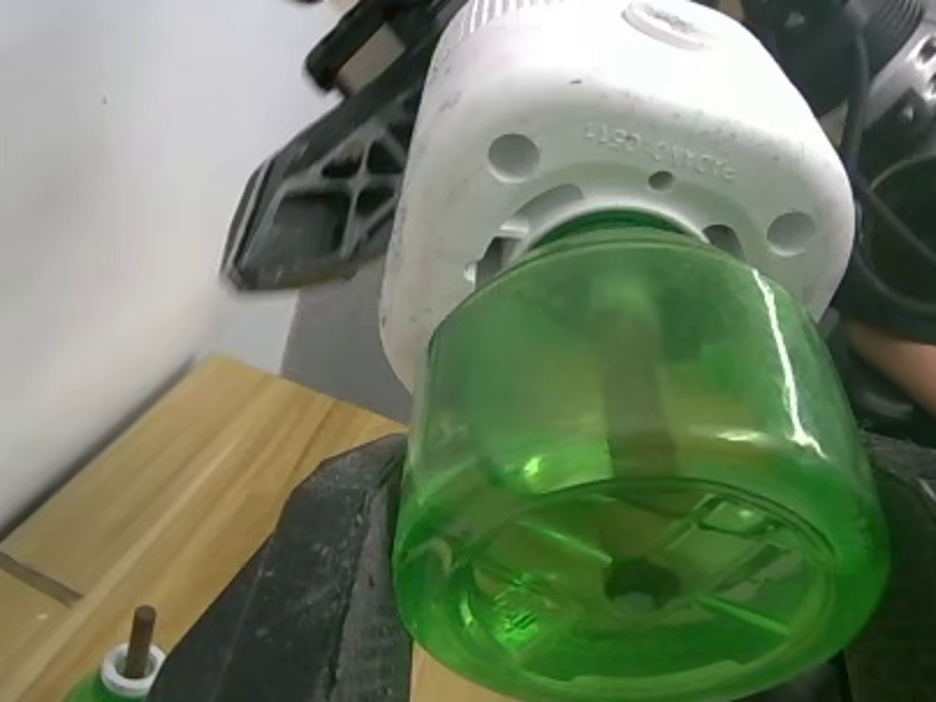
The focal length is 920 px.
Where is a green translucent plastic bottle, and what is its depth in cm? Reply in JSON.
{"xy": [642, 527], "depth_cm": 7.4}
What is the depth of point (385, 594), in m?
0.076
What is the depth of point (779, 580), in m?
0.079
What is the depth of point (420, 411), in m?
0.086
